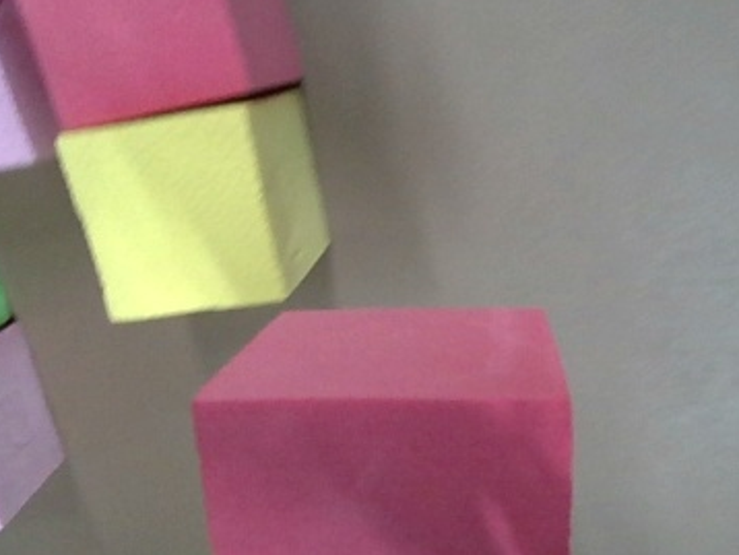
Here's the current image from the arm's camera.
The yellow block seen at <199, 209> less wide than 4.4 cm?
no
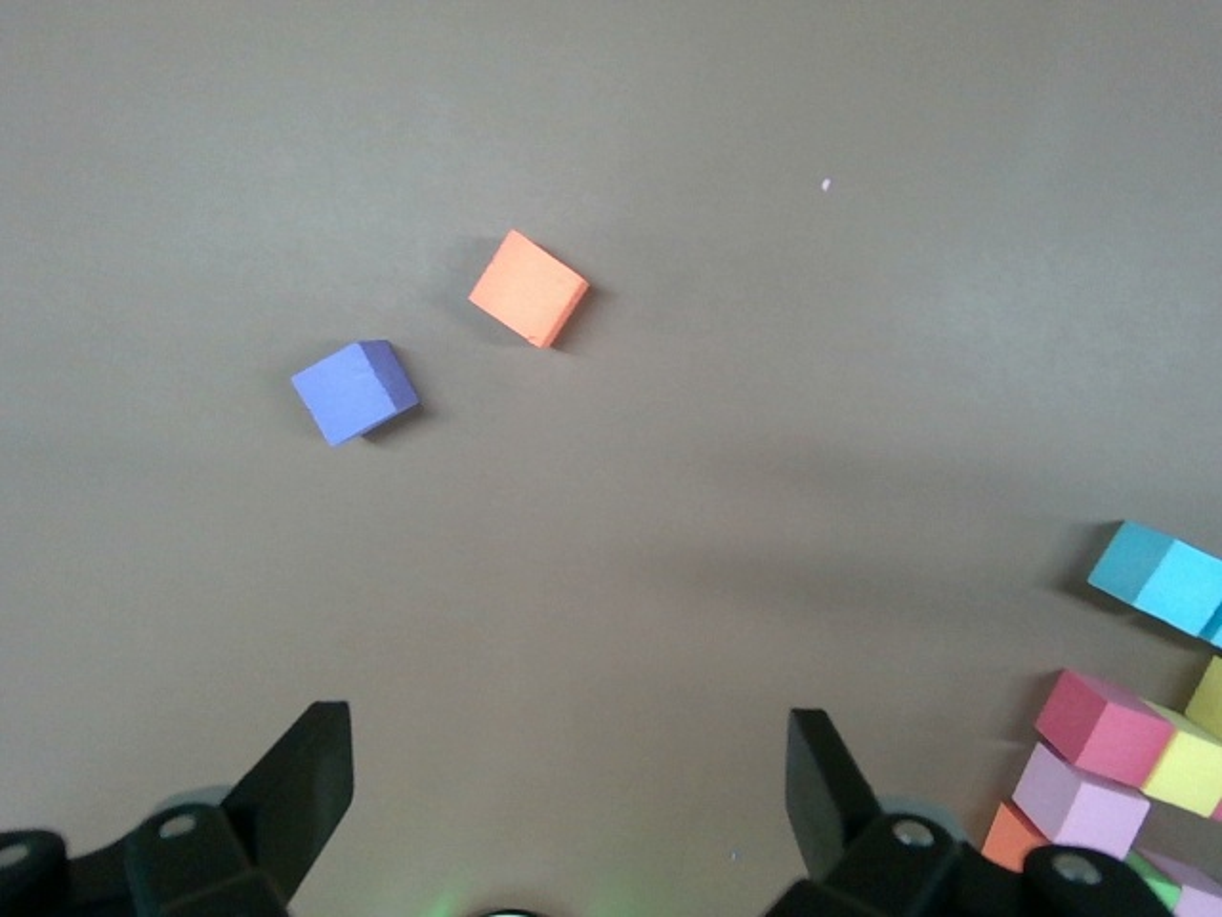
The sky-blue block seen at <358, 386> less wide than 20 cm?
yes
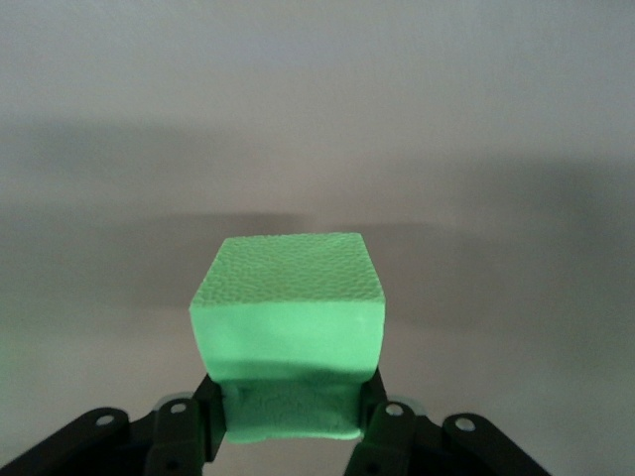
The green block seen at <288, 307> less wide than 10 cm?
yes
